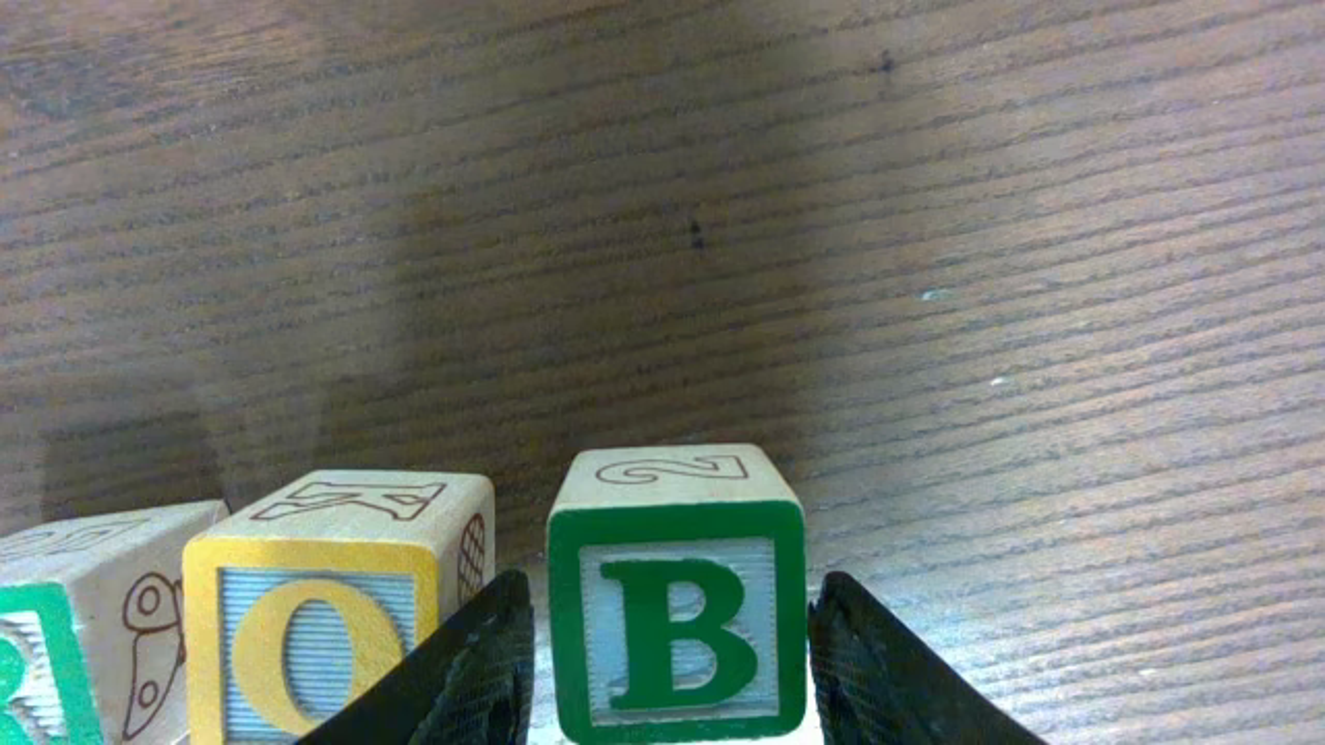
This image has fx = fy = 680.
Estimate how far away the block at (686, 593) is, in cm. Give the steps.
True size ≈ 2.9 cm
Edges: (549, 597), (804, 590)
Size in the image = sqrt((804 - 549)^2 + (597 - 590)^2) = 255 px
Distance from the camera = focal length * true size / size in the image = 680 * 2.9 / 255 = 7.7 cm
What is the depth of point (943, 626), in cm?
11.2
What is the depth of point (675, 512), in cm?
7.8
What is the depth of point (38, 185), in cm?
9.9
